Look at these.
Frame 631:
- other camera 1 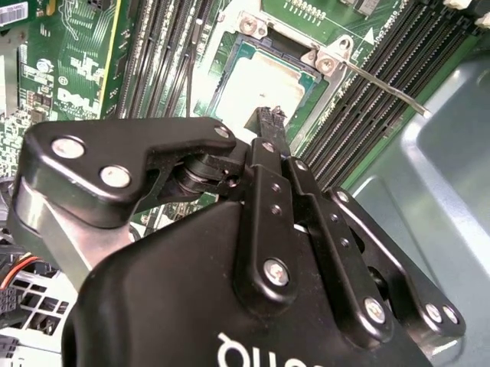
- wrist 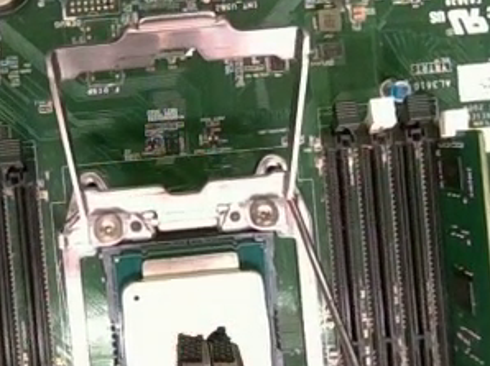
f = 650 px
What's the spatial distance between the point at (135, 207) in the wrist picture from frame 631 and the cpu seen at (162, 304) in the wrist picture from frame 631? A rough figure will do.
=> 3 centimetres or so.
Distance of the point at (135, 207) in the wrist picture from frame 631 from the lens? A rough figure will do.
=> That's 19 centimetres.
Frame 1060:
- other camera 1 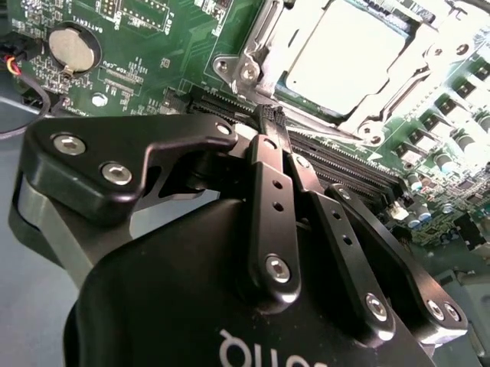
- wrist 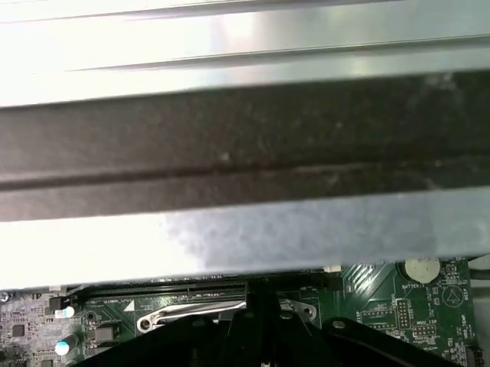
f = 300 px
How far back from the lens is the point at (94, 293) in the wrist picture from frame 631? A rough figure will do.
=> It's roughly 19 centimetres from the lens.
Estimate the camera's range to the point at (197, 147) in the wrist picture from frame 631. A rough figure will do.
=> Depth: 20 centimetres.
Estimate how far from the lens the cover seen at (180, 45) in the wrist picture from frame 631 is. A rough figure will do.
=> That's 19 centimetres.
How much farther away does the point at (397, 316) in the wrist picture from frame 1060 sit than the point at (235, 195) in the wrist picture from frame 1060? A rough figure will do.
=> Just about 14 centimetres.
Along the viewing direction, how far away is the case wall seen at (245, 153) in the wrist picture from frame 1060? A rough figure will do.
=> Somewhere near 3 centimetres.
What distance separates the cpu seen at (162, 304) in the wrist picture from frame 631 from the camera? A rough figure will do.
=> Its depth is about 19 centimetres.
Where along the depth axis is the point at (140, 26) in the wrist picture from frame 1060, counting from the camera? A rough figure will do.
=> Approximately 21 centimetres.
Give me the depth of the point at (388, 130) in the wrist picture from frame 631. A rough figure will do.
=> I'd say 19 centimetres.
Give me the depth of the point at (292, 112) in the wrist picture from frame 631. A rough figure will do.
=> The point at (292, 112) in the wrist picture from frame 631 sits about 20 centimetres away.
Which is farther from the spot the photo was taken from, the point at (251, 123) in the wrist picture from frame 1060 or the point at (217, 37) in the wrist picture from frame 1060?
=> The point at (217, 37) in the wrist picture from frame 1060 is further.
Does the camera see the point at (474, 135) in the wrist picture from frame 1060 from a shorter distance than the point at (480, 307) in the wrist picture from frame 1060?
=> yes
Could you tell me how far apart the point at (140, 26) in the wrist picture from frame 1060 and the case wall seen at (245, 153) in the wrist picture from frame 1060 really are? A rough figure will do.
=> About 23 centimetres apart.
